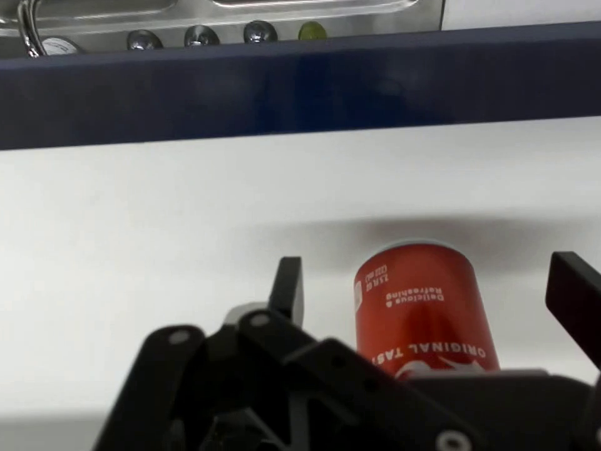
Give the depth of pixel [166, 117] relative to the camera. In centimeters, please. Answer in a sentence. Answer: Pixel [166, 117] has a depth from the camera of 17.7 centimeters.
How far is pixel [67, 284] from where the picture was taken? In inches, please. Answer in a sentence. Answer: The z-distance from the camera to pixel [67, 284] is 9.1 inches.
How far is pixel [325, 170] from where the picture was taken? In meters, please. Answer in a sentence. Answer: From the viewpoint of this photo, pixel [325, 170] is 0.172 meters away.
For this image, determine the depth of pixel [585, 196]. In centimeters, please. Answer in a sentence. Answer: Pixel [585, 196] is at a depth of 17.4 centimeters.
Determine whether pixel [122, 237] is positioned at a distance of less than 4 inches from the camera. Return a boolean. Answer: False
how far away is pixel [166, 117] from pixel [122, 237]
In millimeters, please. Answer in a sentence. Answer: From pixel [122, 237] to pixel [166, 117] it is 59 millimeters.
